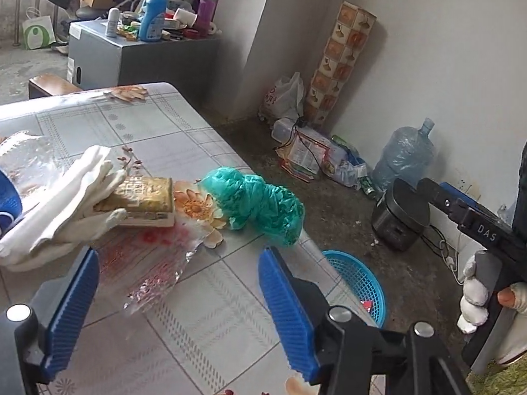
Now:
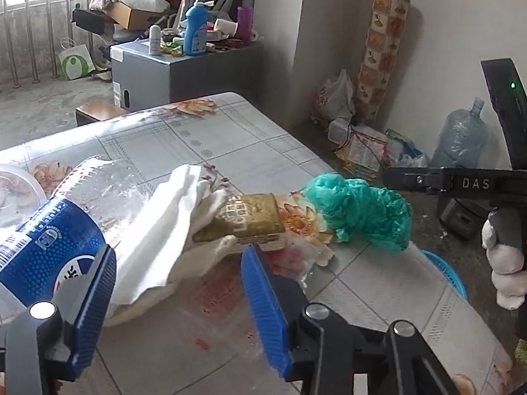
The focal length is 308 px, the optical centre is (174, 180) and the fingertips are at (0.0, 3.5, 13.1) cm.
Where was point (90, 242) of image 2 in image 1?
[9, 202]
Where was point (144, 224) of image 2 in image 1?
[52, 192]
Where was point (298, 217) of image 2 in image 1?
[197, 202]
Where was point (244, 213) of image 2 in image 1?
[140, 192]
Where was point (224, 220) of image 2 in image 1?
[121, 196]
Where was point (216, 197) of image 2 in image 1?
[115, 175]
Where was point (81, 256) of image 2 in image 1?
[0, 213]
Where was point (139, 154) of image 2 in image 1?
[68, 132]
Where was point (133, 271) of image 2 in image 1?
[33, 229]
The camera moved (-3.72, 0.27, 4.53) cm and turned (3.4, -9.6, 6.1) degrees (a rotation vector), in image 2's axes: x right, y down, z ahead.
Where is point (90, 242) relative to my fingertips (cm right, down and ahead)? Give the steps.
Same point in image 1: (9, 202)
Lens distortion: too large to triangulate
Estimated depth ≈ 20.1 cm
Right of the camera ≈ -5.7 cm
Down from the camera ≈ 4.2 cm
Offset = (right, down, depth) − fingertips = (-5.7, 4.2, 20.1) − (0.0, 3.5, 13.1) = (-5.7, 0.7, 7.0) cm
Would closing now pinch that exact spot? no
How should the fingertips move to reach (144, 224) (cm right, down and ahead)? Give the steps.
Same point in image 1: (52, 192)
Lens distortion: too large to triangulate
Estimated depth ≈ 20.8 cm
Right of the camera = (x − centre x) × depth ÷ focal length = (144 − 174) × 20.8 ÷ 308 = -2.0 cm
Down from the camera = (y − centre y) × depth ÷ focal length = (224 − 180) × 20.8 ÷ 308 = 3.0 cm
Offset = (right, down, depth) − fingertips = (-2.0, 3.0, 20.8) − (0.0, 3.5, 13.1) = (-2.0, -0.5, 7.7) cm
Would closing now pinch that exact spot? no
